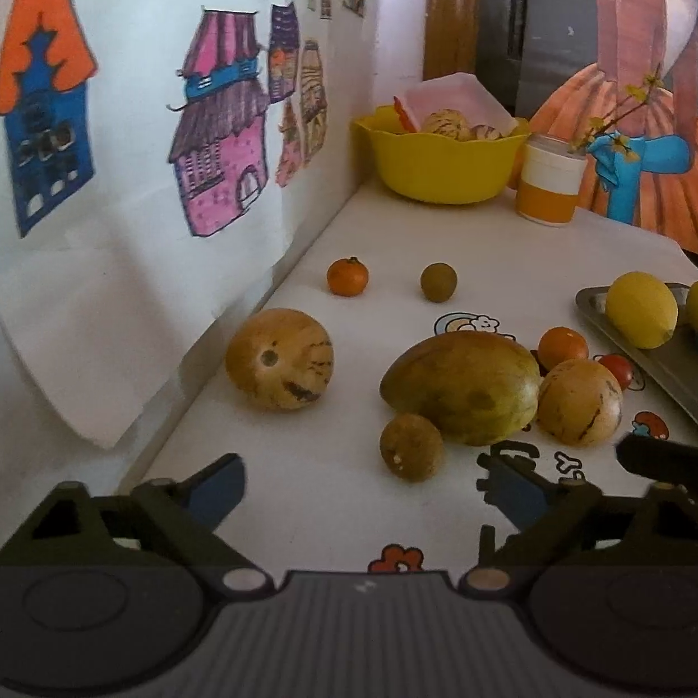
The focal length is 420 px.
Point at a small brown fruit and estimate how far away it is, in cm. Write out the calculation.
Pixel: (412, 446)
Endpoints: (387, 423), (436, 472)
Span in pixels = sqrt((436 - 387)^2 + (472 - 423)^2) = 69 px
Physical span: about 2.9 cm
Distance = focal length * physical span / span in pixels = 420 * 2.9 / 69 = 17.7 cm
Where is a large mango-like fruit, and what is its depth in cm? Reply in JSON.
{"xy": [461, 387], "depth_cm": 16.6}
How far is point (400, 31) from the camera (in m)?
0.46
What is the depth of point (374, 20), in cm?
42.4
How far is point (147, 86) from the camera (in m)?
0.11
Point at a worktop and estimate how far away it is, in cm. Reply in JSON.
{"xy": [307, 508], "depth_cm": 16.2}
